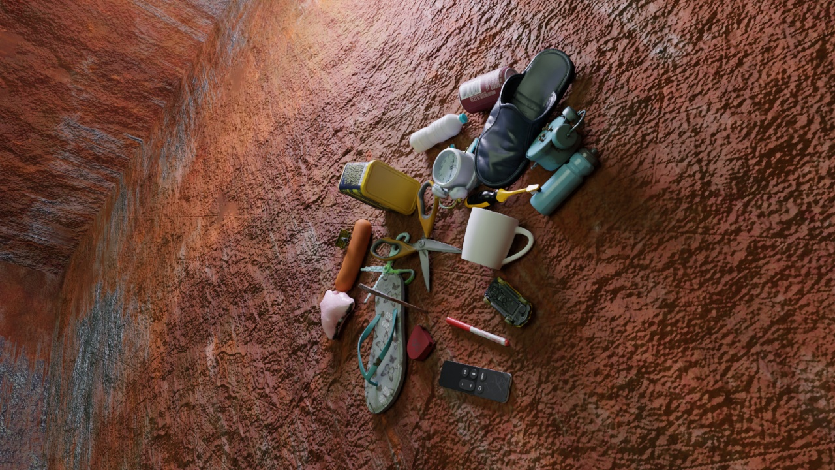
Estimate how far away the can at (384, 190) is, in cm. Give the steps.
Edges: (343, 169), (417, 202)
True span parallel to the image plane ≈ 16.5 cm
Span in pixels = √((417 - 343)² + (202 - 169)²) = 81 px
Focal length ≈ 600 px
Distance = focal length × true span / span in pixels = 600 × 16.5 / 81 = 122.2 cm
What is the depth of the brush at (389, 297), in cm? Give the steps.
Edges: (358, 285), (427, 313)
True span parallel to the image plane ≈ 13.3 cm
Span in pixels = √((427 - 358)² + (313 - 285)²) = 74 px
Distance = focal length × true span / span in pixels = 600 × 13.3 / 74 = 107.8 cm
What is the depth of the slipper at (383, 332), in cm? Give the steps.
Edges: (379, 276), (383, 412)
True span parallel to the image plane ≈ 25.5 cm
Span in pixels = √((383 - 379)² + (412 - 276)²) = 136 px
Distance = focal length × true span / span in pixels = 600 × 25.5 / 136 = 112.5 cm
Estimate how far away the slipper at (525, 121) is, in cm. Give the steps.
Edges: (555, 49), (483, 184)
True span parallel to the image plane ≈ 26.5 cm
Span in pixels = √((555 - 483)² + (184 - 49)²) = 153 px
Distance = focal length × true span / span in pixels = 600 × 26.5 / 153 = 103.9 cm
